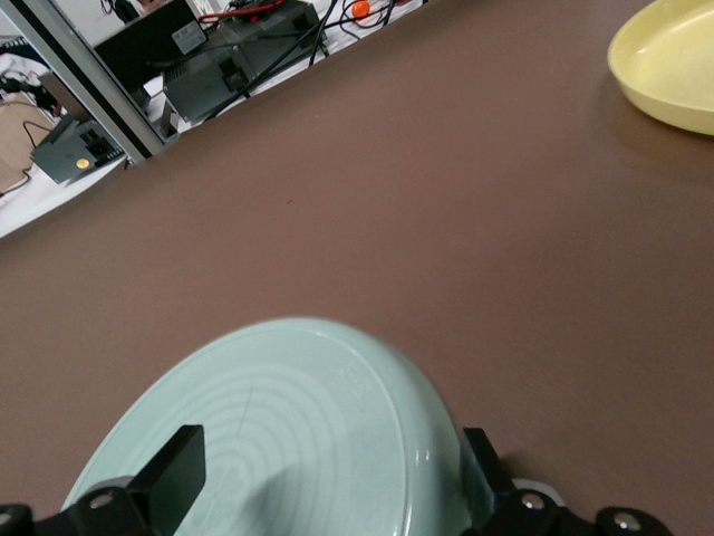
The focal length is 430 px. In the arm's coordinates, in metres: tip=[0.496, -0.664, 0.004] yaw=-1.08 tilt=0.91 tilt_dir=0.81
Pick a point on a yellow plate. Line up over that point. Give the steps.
Yellow plate: at (661, 55)
Spot straight below the gripper: (333, 436)
Error right in the picture ≈ 0.205 m
Error up in the picture ≈ 0.205 m
Picture right, in the arm's axes = (cos(yaw), sin(yaw)) = (cos(-1.08), sin(-1.08)) = (0.471, -0.882)
Picture up, in the arm's axes = (-sin(yaw), cos(yaw)) = (0.882, 0.471)
Move = error right × picture right + error up × picture up = 0.205 × (0.471, -0.882) + 0.205 × (0.882, 0.471) = (0.277, -0.084) m
Target = tip + move = (0.496, -0.664) + (0.277, -0.084) = (0.773, -0.748) m
Length of the move = √(0.277² + (-0.084)²) = 0.289 m
Lined up before moving (within 0.02 m)? 0.289 ≥ 0.02, so no
